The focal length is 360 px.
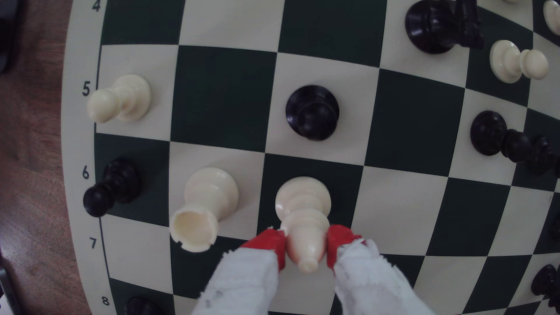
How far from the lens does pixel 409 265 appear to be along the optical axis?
146mm

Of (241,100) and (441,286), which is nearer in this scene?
(241,100)

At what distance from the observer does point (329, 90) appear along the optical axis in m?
0.125

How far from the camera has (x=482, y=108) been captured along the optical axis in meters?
0.126

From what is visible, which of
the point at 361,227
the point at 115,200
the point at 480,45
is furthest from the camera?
the point at 361,227

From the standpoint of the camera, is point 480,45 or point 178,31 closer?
point 480,45

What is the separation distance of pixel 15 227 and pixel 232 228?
144 millimetres

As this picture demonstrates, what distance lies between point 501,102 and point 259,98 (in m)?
0.099

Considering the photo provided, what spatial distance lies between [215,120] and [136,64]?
0.130 feet

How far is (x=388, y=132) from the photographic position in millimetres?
129

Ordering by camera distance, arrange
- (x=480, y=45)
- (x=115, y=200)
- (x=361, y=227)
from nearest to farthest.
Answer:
1. (x=480, y=45)
2. (x=115, y=200)
3. (x=361, y=227)

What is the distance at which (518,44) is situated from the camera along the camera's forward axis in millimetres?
117

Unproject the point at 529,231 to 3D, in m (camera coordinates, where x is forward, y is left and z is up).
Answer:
(0.143, -0.122, -0.034)

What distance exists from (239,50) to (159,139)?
0.046 meters

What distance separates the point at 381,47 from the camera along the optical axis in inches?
4.73

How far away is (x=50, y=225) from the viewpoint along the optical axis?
0.143 m

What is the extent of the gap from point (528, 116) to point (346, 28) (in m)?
0.091

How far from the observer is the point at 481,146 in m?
0.125

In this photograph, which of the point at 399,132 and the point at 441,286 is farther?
the point at 441,286

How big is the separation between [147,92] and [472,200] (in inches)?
5.47

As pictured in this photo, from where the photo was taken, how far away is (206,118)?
0.419 ft

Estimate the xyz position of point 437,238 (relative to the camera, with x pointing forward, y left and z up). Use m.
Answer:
(0.142, -0.062, -0.032)

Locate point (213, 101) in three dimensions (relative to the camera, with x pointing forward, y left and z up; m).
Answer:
(0.126, 0.029, 0.023)
